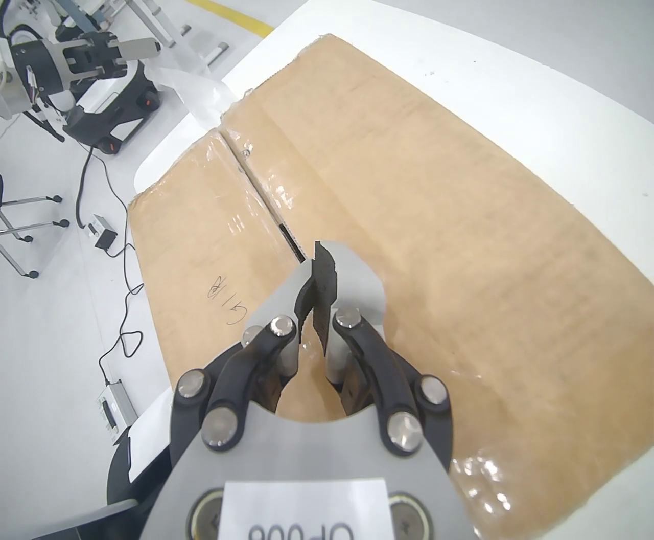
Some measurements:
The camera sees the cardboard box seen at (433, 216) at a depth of 12 centimeters.
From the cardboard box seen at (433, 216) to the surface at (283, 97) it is 14 centimeters.
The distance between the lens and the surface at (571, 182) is 24 centimeters.
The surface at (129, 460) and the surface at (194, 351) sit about 85 centimeters from each other.
